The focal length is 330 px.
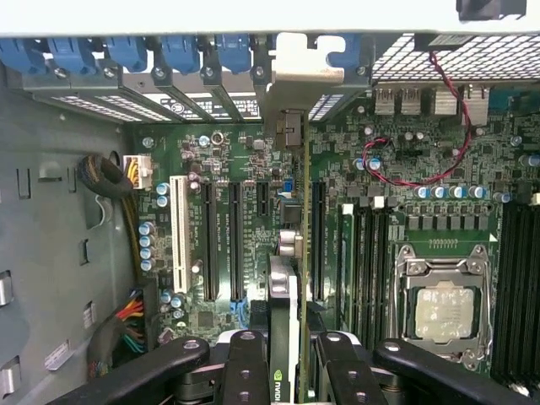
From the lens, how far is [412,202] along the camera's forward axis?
0.813ft

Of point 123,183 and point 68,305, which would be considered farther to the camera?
point 123,183

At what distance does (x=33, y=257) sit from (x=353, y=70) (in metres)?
0.166

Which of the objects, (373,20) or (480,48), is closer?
(373,20)

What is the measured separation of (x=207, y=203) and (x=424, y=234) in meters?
0.165

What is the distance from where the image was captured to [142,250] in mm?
247

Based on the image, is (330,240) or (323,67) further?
(330,240)

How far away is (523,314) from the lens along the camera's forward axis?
255 millimetres

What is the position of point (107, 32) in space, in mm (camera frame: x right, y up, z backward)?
(-46, 49, -93)

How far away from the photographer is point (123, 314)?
0.216 m

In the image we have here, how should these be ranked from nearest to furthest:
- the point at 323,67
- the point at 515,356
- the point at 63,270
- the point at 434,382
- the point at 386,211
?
the point at 434,382, the point at 323,67, the point at 63,270, the point at 386,211, the point at 515,356

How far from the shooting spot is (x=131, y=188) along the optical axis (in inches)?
8.25

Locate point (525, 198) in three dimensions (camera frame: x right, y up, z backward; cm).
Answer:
(18.1, 0.5, -23.2)

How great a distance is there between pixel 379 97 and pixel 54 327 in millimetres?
235

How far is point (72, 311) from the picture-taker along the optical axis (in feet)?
0.602

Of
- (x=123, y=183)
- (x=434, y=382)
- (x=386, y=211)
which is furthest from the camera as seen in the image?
(x=386, y=211)

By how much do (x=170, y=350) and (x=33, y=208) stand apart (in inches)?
4.30

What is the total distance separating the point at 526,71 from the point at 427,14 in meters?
0.141

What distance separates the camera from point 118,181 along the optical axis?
207mm

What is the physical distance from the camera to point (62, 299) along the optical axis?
175 millimetres

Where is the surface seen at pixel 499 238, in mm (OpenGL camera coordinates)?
(175, -24, -250)

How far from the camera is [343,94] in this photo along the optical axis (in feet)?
0.490

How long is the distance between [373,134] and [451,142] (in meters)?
0.058
